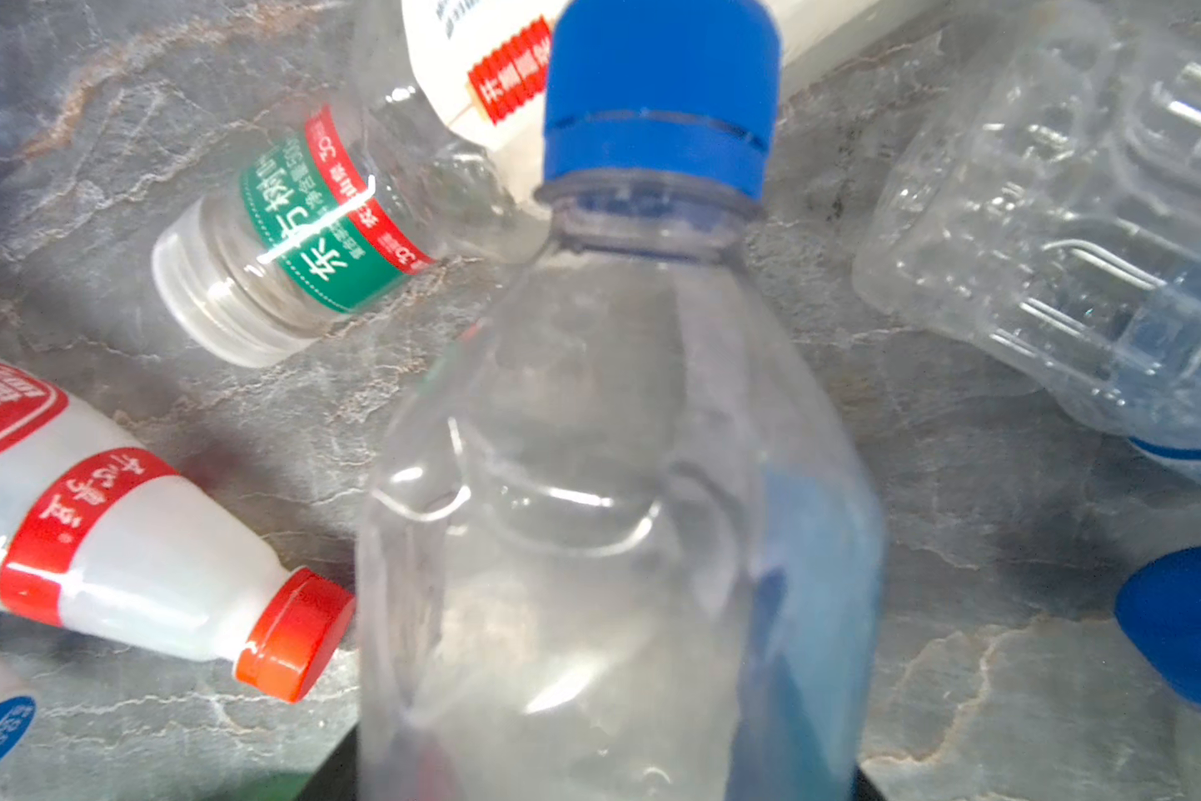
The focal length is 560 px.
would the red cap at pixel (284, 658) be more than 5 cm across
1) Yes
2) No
2
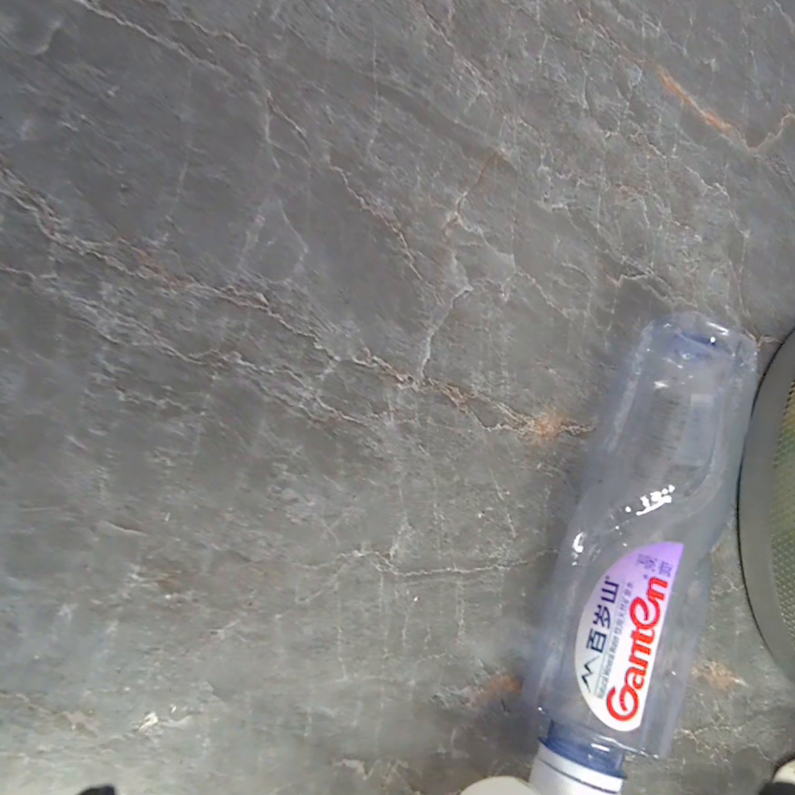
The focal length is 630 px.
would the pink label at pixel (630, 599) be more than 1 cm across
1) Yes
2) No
1
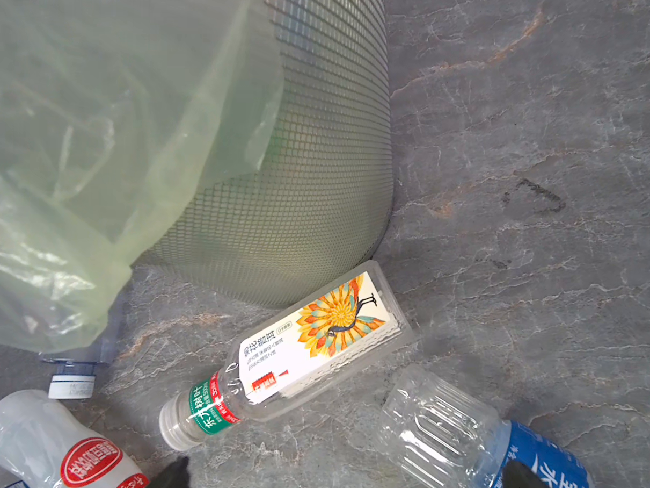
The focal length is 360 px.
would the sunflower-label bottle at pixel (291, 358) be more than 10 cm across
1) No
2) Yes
1
